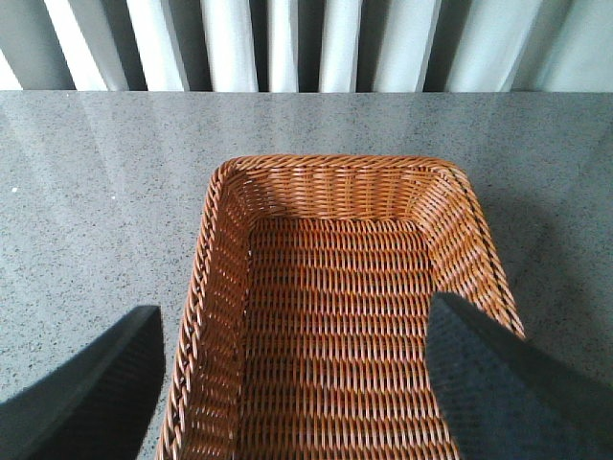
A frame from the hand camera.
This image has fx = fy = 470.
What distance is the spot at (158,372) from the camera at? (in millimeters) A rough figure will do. 104
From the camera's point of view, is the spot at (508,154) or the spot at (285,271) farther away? spot at (508,154)
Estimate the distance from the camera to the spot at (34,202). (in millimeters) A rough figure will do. 503
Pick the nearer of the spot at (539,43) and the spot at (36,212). spot at (36,212)
